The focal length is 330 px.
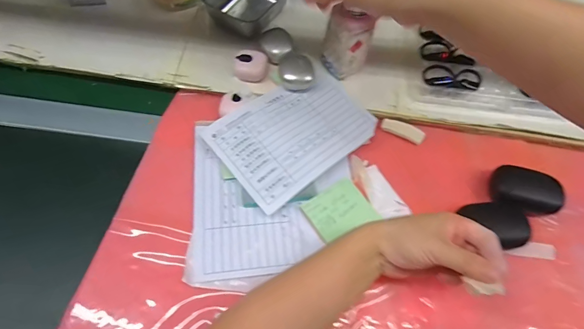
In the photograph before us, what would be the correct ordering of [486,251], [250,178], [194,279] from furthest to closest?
[250,178] > [194,279] > [486,251]

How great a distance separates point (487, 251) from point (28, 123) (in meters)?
0.58

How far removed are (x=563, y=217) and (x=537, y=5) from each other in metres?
0.33

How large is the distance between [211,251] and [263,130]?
165 millimetres

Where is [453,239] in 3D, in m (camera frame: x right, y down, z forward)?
(0.154, 0.072, 0.315)

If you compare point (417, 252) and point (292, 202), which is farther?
point (292, 202)

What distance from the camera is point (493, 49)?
269 millimetres

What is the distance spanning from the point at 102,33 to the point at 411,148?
20.28 inches

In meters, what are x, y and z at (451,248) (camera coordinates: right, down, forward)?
(0.147, 0.077, 0.305)

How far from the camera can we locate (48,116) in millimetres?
472

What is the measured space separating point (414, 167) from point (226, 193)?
0.26m

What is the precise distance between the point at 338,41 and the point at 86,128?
14.71 inches

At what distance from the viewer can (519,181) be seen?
1.414 ft

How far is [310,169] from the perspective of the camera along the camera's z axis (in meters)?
0.42

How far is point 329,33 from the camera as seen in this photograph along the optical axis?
464 mm

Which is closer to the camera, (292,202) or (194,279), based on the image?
(194,279)

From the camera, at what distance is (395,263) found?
1.032 ft

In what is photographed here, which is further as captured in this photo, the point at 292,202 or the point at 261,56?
the point at 261,56

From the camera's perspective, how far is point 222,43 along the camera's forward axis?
1.707ft

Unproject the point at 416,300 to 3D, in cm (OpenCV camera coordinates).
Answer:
(14.3, 15.5, 38.0)

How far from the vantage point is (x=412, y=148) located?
47.3cm

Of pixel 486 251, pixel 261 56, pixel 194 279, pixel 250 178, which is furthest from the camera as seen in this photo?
pixel 261 56

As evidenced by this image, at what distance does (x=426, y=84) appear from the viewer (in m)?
0.50
